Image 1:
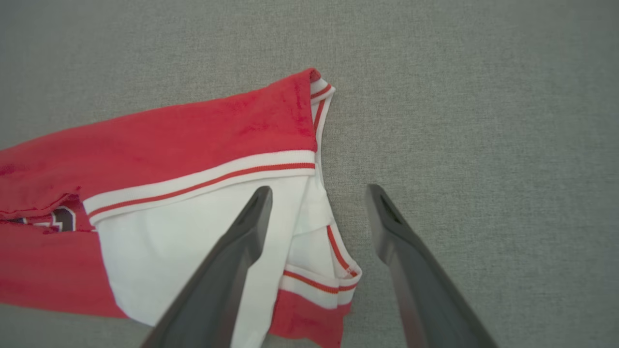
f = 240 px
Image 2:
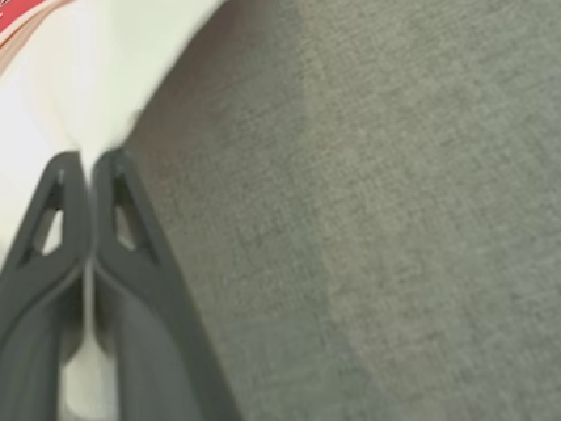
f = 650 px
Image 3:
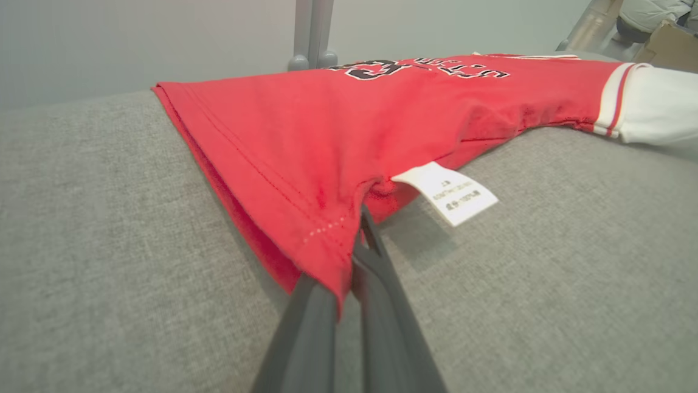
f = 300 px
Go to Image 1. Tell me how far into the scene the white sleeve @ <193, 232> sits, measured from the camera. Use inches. 6.1
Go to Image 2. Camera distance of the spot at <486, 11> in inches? 6.6
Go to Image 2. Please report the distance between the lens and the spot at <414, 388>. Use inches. 5.3
